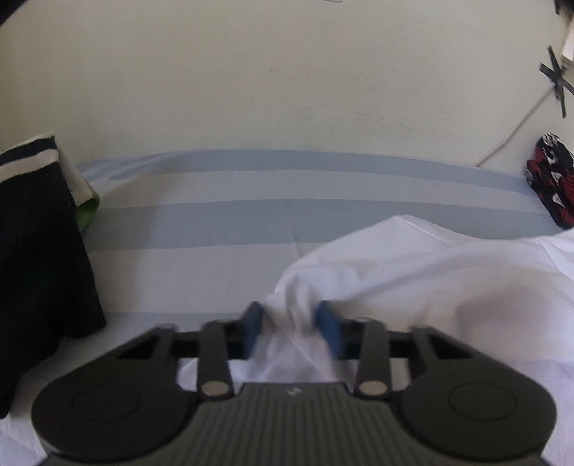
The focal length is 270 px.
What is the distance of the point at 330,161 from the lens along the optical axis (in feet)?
1.058

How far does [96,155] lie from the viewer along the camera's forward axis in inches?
11.68

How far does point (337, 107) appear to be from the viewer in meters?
0.293

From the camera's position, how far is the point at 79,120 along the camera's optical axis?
249 millimetres

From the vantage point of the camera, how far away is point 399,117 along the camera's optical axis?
30.1 cm

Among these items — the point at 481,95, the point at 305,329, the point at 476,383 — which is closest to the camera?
the point at 476,383

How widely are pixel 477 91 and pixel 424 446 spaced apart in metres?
0.414

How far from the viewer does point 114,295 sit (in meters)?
0.167

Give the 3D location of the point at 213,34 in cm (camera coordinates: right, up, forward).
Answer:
(-8.7, 23.4, 21.6)

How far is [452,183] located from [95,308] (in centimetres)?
44.7

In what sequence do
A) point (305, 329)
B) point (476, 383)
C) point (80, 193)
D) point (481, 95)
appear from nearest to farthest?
point (476, 383) < point (305, 329) < point (80, 193) < point (481, 95)

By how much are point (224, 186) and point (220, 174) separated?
0.088ft

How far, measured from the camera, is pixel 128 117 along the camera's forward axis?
26.9cm

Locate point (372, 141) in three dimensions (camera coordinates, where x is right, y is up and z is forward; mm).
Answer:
(109, 141, 328)

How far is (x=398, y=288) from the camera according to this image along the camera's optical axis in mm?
162

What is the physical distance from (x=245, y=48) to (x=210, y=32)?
4.6cm

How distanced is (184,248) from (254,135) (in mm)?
184

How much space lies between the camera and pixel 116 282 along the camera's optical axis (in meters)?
0.174

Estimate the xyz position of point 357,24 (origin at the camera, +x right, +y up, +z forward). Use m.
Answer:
(0.074, 0.248, 0.215)

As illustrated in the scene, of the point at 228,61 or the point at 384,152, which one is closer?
the point at 228,61

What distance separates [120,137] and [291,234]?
277mm

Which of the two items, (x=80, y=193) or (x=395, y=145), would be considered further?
(x=395, y=145)

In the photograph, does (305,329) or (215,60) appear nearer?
(305,329)
